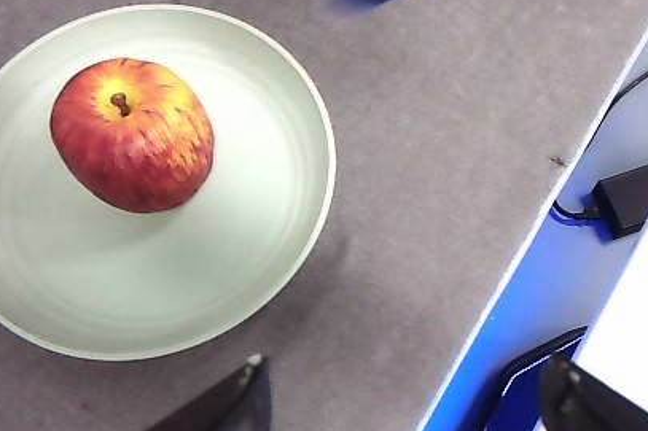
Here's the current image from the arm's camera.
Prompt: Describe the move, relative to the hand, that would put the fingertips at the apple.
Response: left 12.8 cm, up 0.1 cm, forward 21.4 cm

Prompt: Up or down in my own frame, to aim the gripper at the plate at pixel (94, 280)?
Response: down

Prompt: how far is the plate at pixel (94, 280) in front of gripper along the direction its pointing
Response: roughly 23.0 cm

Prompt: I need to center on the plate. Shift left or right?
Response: left

